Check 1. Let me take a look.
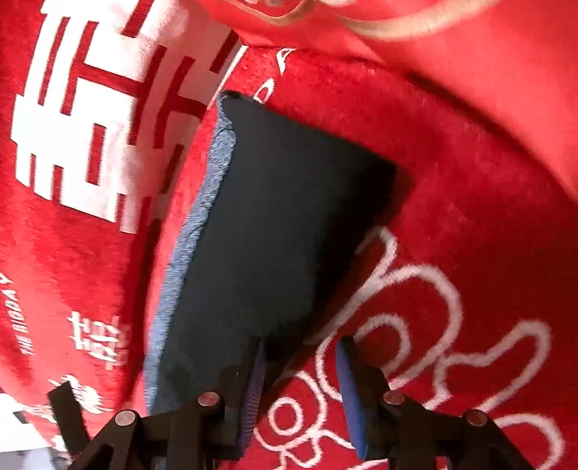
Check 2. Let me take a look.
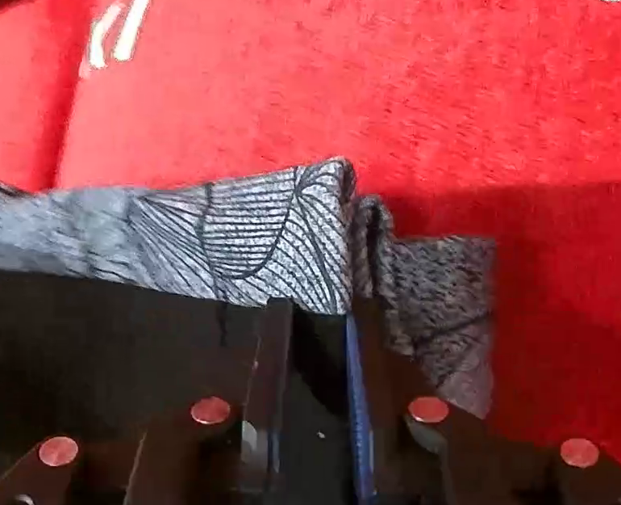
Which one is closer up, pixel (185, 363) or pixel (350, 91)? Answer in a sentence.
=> Pixel (185, 363) is nearer.
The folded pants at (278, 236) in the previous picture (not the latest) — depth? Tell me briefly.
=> Around 14.2 centimeters.
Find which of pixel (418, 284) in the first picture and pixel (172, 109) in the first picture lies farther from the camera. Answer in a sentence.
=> Pixel (172, 109) in the first picture is farther.
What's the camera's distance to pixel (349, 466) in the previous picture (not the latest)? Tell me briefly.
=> About 10.9 centimeters from the camera.
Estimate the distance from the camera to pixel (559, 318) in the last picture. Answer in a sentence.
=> It's roughly 15.6 centimeters from the lens.
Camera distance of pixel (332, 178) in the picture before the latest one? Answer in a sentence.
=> I'd say 12.2 centimeters.
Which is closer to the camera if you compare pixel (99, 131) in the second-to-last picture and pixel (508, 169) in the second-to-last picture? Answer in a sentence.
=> Pixel (508, 169) in the second-to-last picture is the nearer one.
